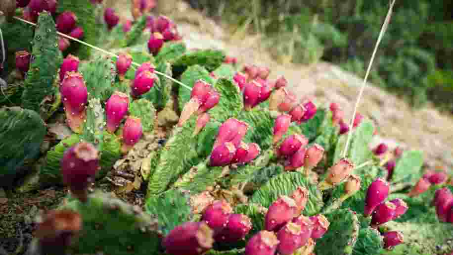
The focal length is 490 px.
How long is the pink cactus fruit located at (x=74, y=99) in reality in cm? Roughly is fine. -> 5 centimetres
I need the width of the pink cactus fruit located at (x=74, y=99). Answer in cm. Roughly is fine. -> 2 centimetres
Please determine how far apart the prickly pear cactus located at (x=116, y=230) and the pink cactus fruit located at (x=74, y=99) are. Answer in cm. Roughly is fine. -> 14 centimetres
